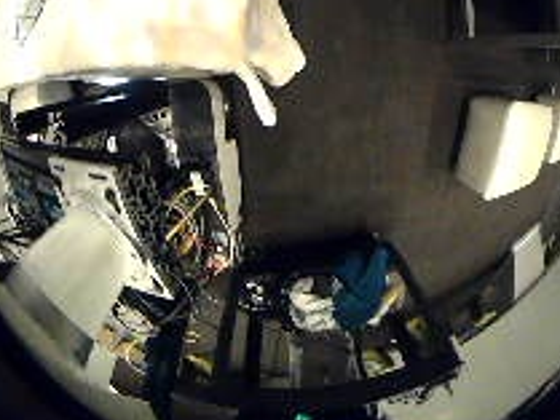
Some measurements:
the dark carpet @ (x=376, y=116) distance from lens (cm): 74
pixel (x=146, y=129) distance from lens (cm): 49
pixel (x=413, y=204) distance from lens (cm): 104
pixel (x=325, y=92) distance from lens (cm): 69
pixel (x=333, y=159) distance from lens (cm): 86
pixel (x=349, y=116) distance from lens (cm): 74
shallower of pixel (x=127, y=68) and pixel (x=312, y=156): pixel (x=127, y=68)
